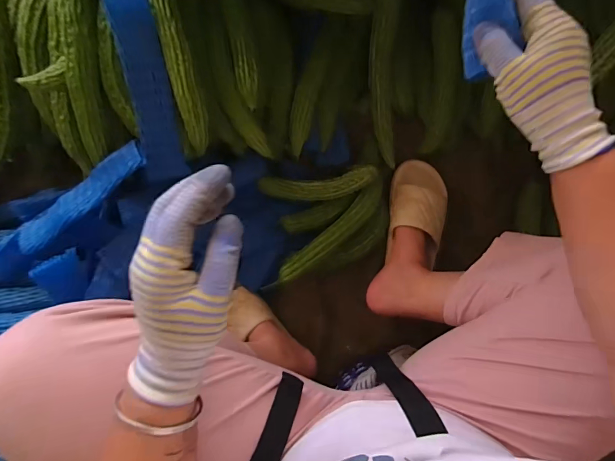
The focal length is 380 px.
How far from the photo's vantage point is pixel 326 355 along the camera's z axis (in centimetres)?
70.5

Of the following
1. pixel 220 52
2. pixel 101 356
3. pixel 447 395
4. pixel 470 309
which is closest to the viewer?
pixel 101 356

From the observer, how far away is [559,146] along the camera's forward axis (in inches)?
10.94

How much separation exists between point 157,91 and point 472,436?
56.9 centimetres

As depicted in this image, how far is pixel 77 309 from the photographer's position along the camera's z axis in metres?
0.39

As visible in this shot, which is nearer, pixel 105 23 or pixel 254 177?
pixel 105 23

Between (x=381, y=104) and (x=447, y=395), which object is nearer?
(x=447, y=395)

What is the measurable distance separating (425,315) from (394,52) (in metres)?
0.44

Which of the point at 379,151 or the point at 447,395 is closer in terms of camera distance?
the point at 447,395

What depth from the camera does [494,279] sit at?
0.49m

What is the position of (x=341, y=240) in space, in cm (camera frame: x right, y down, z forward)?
(6.0, 1.8, 65.7)

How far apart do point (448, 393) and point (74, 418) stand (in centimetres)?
38.4

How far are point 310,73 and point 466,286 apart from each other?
1.328ft

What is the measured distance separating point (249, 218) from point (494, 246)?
1.316 feet

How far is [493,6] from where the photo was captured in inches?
11.72

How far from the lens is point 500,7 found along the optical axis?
29.4 cm

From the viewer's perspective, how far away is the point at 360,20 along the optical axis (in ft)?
2.08

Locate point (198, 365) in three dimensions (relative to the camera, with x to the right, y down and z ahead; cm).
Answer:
(-7.8, 9.8, 28.7)

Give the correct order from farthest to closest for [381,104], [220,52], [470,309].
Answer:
[381,104]
[220,52]
[470,309]

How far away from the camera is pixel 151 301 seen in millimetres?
257

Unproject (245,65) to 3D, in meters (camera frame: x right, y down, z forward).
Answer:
(-0.088, -0.240, 0.568)

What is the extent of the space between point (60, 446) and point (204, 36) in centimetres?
53.1

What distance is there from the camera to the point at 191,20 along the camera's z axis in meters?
0.56
